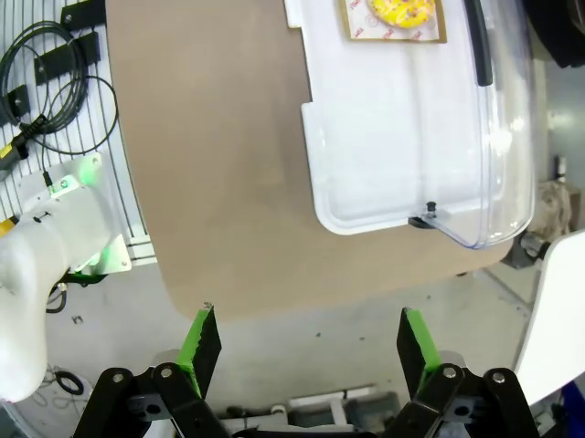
**Question:** Distance, point (268, 148) to point (292, 409), in metres?
**Answer:** 1.72

**Question:** What's nearer the camera in this picture, point (25, 326) or point (275, 361)?
**Answer:** point (25, 326)

**Question:** Along the viewing direction, how far away is point (268, 148), in metres?
**Answer:** 0.42

**Question:** Estimate the camera's range to point (390, 379). Measure in metres.
**Answer:** 1.75

